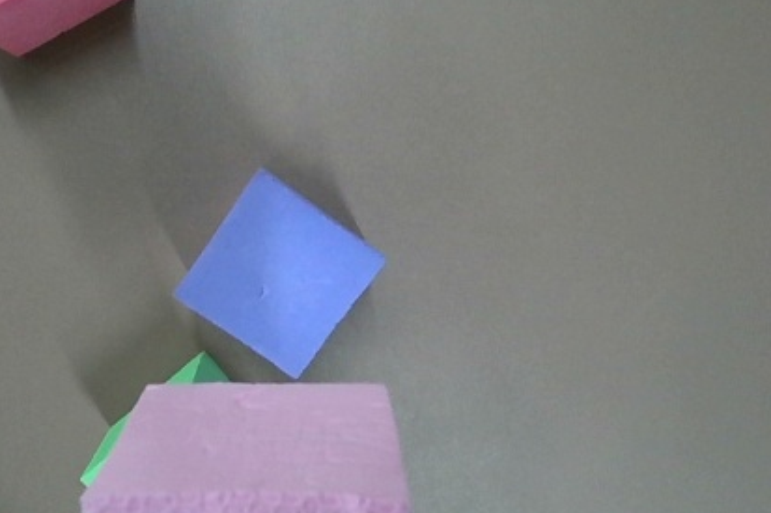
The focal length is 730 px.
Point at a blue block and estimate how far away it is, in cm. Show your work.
Pixel: (280, 275)
Opposite edges: (217, 231), (340, 318)
Size in pixels = √((340 − 217)² + (318 − 231)²) = 151 px
Physical size ≈ 5.8 cm
Depth = focal length × physical size ÷ size in pixels = 730 × 5.8 ÷ 151 = 28.0 cm
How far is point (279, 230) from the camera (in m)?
0.28
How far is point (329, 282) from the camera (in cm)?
28.1
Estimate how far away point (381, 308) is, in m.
0.34
